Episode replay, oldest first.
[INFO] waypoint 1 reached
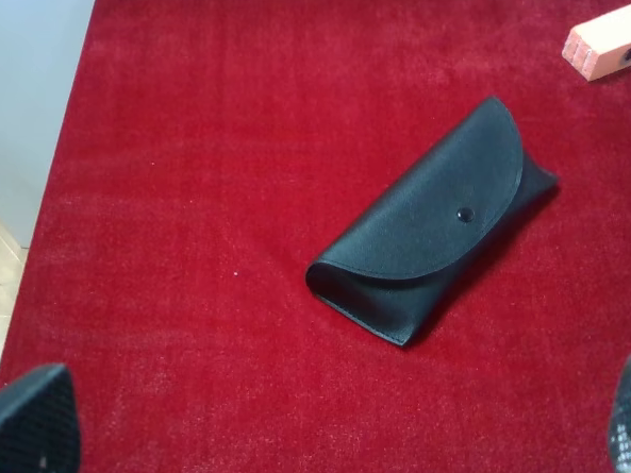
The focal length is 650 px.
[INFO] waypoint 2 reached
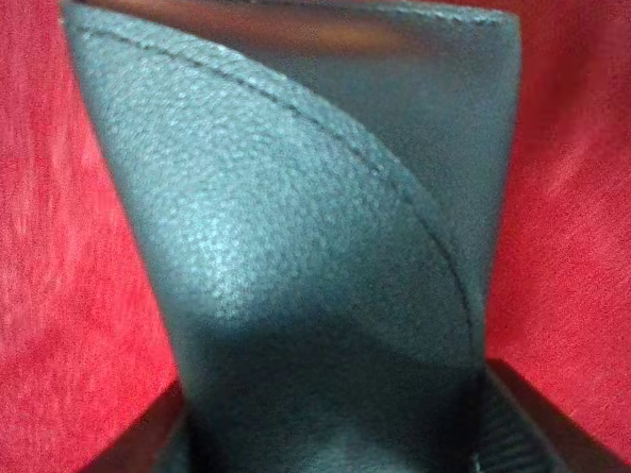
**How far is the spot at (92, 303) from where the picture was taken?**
24.9 cm.

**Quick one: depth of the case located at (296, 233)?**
9.0 cm.

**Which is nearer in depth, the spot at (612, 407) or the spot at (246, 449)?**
The spot at (246, 449).

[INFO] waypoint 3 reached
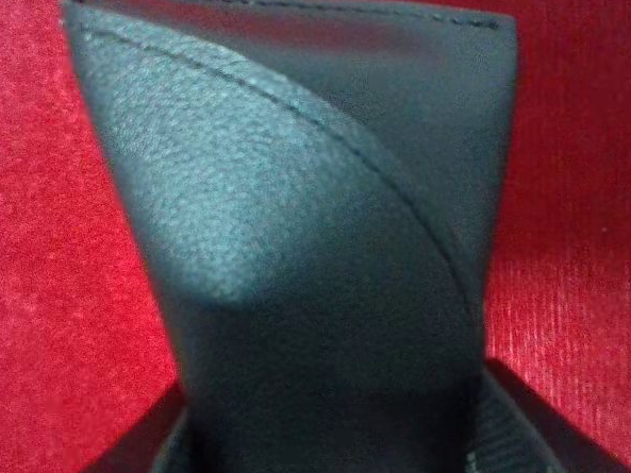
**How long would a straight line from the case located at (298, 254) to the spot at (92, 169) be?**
10.3 cm.

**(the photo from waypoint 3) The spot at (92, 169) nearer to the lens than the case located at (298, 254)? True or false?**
False.

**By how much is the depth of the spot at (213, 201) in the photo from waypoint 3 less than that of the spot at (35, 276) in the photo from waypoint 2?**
15.4 cm.

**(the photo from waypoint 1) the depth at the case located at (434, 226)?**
38.1 cm.

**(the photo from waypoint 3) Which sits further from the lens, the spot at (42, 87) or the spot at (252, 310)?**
The spot at (42, 87).

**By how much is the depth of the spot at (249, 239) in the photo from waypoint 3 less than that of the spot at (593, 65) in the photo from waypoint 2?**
13.3 cm.

